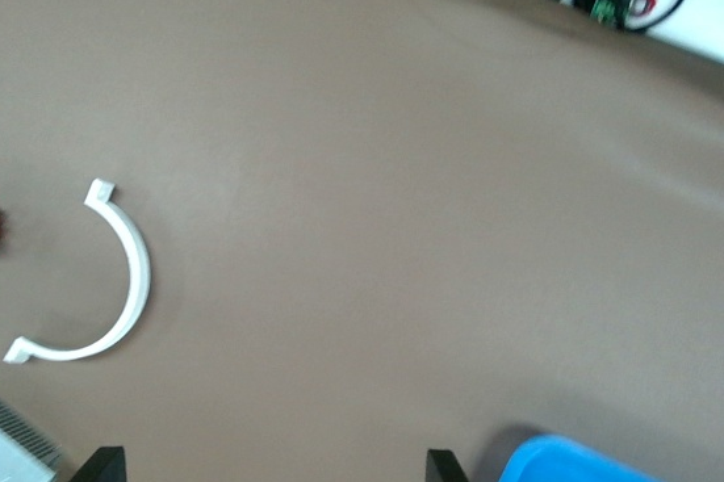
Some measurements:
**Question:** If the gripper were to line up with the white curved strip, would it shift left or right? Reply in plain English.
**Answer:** For alignment with the white curved strip, the direction of travel is left.

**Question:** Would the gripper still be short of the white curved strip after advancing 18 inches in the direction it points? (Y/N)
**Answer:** N

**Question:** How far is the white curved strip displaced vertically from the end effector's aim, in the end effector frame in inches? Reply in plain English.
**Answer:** Looking through the wrist camera, the vertical separation between the gripper's forward line and the white curved strip is 4.5 inches up.

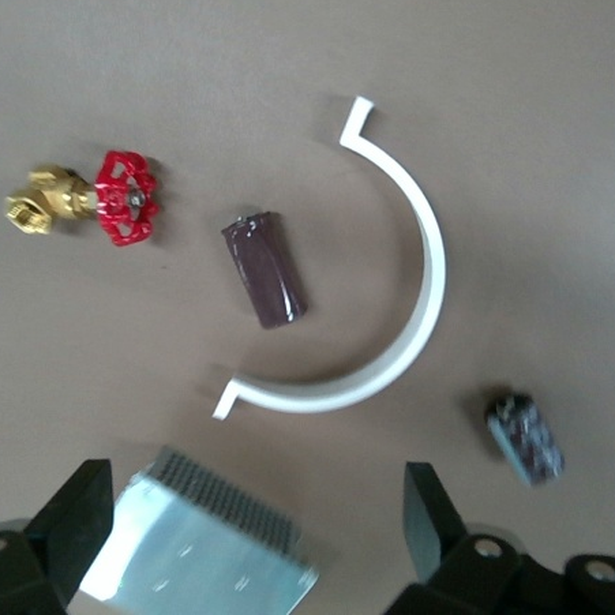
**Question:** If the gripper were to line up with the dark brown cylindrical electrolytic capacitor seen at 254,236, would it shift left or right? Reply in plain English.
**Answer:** For alignment with the dark brown cylindrical electrolytic capacitor seen at 254,236, the direction of travel is left.

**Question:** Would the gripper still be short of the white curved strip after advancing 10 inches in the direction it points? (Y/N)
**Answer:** N

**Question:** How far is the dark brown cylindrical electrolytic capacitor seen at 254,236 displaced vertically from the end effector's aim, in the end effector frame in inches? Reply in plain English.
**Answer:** Looking through the wrist camera, the vertical separation between the gripper's forward line and the dark brown cylindrical electrolytic capacitor seen at 254,236 is 3.2 inches up.

